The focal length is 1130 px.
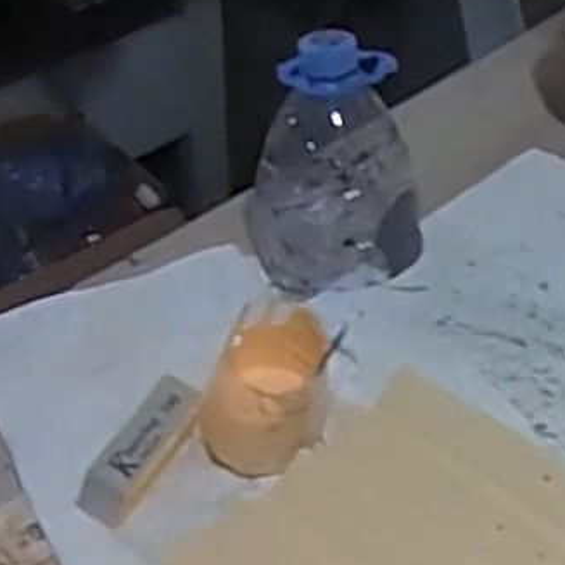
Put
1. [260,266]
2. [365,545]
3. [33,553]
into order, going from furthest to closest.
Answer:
[260,266] → [33,553] → [365,545]

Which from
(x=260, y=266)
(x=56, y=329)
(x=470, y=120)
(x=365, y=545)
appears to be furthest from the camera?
(x=470, y=120)

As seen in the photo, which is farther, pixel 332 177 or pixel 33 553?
pixel 332 177

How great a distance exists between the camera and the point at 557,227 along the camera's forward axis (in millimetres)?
682

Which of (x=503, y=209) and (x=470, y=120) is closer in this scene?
(x=503, y=209)

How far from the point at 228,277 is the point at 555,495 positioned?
0.868 ft

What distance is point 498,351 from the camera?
2.001ft

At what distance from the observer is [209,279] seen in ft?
2.004

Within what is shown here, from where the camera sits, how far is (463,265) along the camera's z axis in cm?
66.1

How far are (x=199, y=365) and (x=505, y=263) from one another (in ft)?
0.639

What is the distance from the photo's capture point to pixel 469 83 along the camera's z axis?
0.849 metres

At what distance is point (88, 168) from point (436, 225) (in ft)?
3.121

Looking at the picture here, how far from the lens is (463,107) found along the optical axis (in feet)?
2.797

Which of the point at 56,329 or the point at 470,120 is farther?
the point at 470,120

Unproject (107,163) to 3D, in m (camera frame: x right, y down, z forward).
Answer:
(-0.240, -0.162, 1.567)

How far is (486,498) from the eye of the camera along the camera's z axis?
38.6 centimetres

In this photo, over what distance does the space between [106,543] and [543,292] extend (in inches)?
11.27

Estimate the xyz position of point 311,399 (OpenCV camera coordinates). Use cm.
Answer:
(1.3, 5.2, 49.3)

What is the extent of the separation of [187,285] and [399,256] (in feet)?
0.436

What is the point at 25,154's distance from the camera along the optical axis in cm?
155.0

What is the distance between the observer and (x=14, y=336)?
0.612 m

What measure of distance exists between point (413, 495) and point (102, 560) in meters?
0.187

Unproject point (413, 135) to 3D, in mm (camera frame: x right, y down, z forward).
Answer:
(97, -108, 852)
